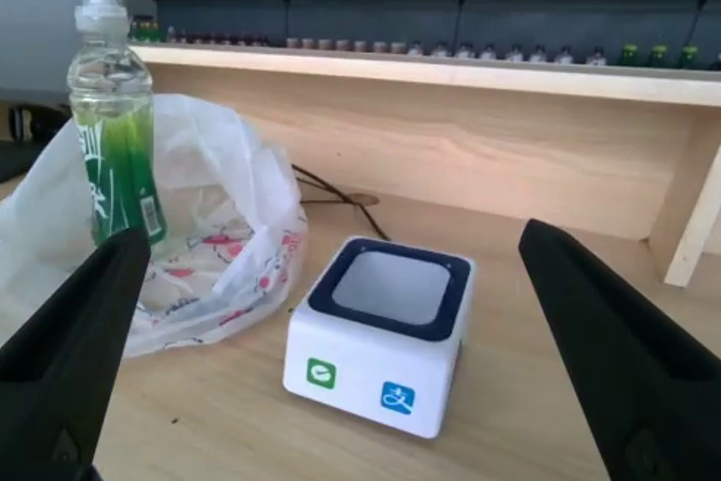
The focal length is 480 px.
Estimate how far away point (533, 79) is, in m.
0.437
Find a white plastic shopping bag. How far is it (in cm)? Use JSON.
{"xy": [221, 214], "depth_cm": 54.5}
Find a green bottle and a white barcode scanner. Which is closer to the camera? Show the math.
Green bottle: at (116, 133), depth ≈ 40.8 cm
White barcode scanner: at (382, 334), depth ≈ 27.4 cm
Compare the depths: 27.4 < 40.8
Answer: white barcode scanner
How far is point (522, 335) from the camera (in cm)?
37.0
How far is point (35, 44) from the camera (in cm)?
65.9
